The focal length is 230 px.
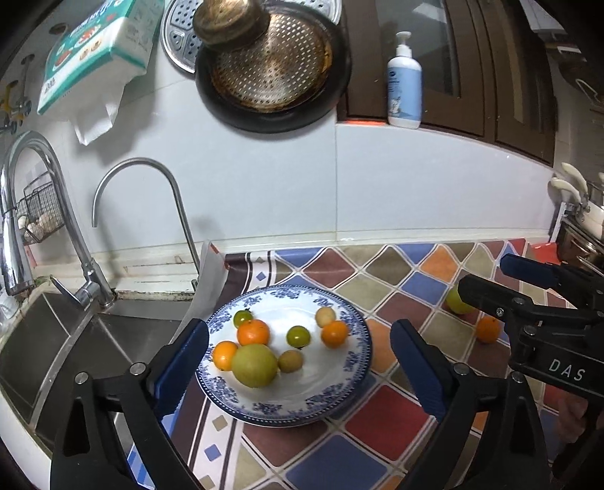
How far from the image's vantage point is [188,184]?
0.354 meters

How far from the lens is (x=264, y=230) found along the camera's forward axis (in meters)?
0.406

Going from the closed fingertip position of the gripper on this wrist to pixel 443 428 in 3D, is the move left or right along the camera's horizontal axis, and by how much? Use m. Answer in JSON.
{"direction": "right", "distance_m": 0.039}

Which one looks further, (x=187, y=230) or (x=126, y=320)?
(x=126, y=320)

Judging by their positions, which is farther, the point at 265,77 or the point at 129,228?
the point at 129,228

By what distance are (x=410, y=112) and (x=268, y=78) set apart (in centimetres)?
23.3

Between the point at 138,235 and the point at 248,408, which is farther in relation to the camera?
the point at 138,235

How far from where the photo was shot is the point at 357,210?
387 mm

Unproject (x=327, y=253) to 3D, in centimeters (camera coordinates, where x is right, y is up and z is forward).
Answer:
(4.8, 0.3, 39.4)

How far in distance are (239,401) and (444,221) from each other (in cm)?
45.9

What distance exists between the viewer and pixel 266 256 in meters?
0.390

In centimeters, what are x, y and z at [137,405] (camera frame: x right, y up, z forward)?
(-4.8, -4.5, 4.6)

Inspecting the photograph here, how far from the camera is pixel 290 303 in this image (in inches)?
13.21

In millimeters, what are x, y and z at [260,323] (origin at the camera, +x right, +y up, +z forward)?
(-47, -82, 270)

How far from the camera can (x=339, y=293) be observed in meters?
0.359

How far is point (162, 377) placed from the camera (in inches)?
2.50

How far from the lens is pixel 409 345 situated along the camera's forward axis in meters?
0.088

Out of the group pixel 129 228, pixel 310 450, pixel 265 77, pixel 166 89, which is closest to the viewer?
pixel 310 450

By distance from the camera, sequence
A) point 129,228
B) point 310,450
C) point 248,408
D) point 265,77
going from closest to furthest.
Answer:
point 310,450
point 248,408
point 265,77
point 129,228

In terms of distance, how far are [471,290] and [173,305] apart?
1.417 feet

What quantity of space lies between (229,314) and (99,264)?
41.3 cm

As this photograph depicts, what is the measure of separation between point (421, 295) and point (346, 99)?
0.366 m

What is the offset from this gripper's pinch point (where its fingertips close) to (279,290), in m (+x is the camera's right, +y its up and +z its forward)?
(-0.030, -0.018, 0.226)

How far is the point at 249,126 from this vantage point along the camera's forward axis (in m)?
0.295

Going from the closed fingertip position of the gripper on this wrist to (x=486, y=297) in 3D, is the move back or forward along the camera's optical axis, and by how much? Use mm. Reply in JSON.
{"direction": "back", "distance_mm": 33}

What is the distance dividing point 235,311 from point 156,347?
15.1 centimetres

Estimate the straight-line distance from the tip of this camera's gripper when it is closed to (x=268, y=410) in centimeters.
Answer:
13.9
